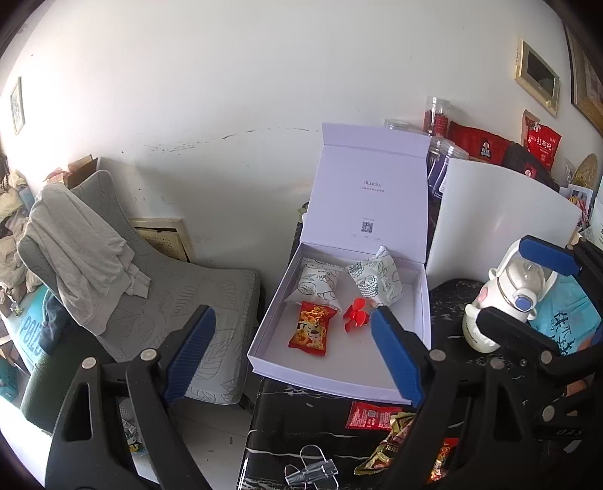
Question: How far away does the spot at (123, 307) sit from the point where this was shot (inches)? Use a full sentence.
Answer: From the lens, the spot at (123, 307) is about 21.9 in away.

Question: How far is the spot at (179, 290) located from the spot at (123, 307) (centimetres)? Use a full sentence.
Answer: Between the spot at (179, 290) and the spot at (123, 307), the distance is 22.1 cm.

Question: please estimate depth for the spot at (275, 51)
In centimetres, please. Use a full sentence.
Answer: The spot at (275, 51) is at a depth of 40.3 cm.

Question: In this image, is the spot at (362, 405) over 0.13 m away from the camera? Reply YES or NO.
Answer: YES

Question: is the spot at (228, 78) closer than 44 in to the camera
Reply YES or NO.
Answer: YES

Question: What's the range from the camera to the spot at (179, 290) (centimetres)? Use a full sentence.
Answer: The spot at (179, 290) appears at a camera distance of 72.9 cm.

